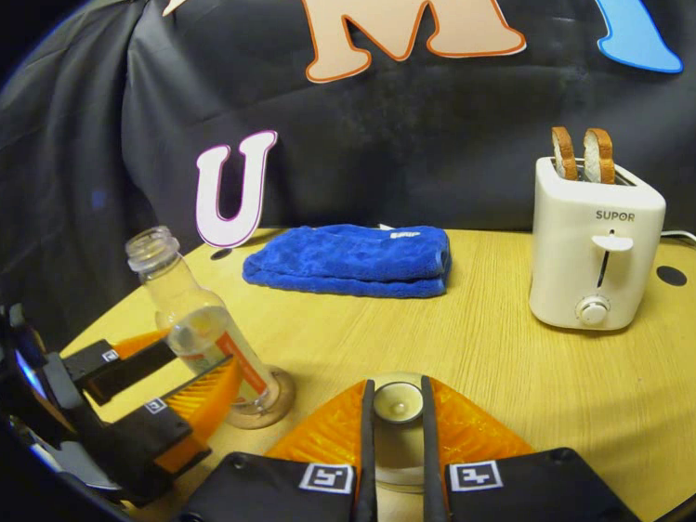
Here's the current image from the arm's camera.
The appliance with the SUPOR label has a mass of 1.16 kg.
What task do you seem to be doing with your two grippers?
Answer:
I seem to be handling an open container with one gripper and a small round cap-like object with the other, perhaps to open or close it.
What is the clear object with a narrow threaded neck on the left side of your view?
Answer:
It is a transparent bottle.
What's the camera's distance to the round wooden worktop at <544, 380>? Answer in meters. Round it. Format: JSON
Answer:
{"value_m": 0.20}
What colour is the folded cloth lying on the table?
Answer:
The folded cloth is blue.
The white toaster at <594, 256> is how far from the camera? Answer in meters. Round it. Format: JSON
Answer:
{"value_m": 0.19}
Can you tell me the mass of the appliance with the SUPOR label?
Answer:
Its mass is 1.16 kg.
